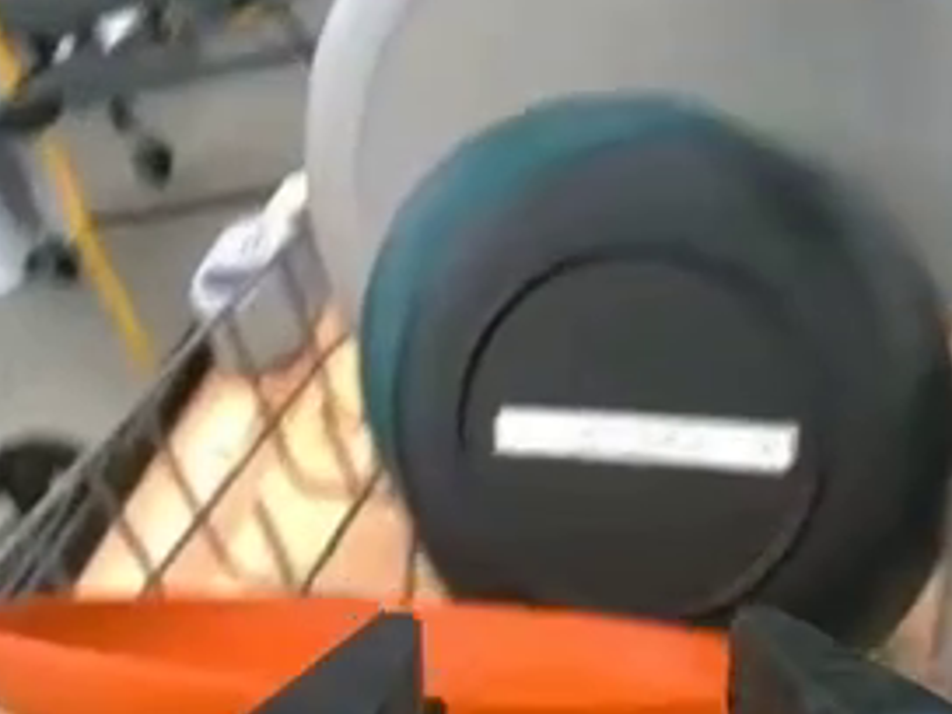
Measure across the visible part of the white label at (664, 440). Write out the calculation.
True span ≈ 9.8 cm
Opposite edges: (494, 429), (794, 450)
Span in the image = √((794 - 494)² + (450 - 429)²) = 301 px
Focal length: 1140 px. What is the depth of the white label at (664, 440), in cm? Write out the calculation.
Distance = focal length · true span / span in the image = 1140 · 9.8 / 301 = 37.1 cm
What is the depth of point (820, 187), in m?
0.345
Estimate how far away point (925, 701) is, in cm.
8.5
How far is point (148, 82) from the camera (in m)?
2.831
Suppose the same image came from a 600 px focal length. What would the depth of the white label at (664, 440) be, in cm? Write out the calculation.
Distance = focal length · true span / span in the image = 600 · 9.8 / 301 = 19.5 cm
